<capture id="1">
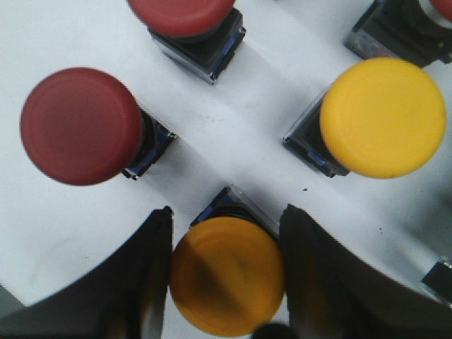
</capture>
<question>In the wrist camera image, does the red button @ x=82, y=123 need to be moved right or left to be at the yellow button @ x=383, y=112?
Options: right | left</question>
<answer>right</answer>
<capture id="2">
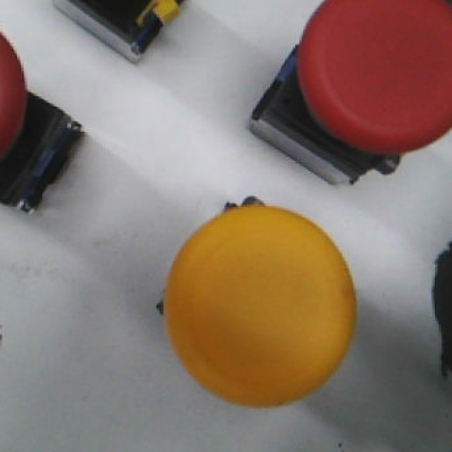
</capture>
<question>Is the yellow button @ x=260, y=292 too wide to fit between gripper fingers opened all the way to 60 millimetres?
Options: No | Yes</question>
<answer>No</answer>
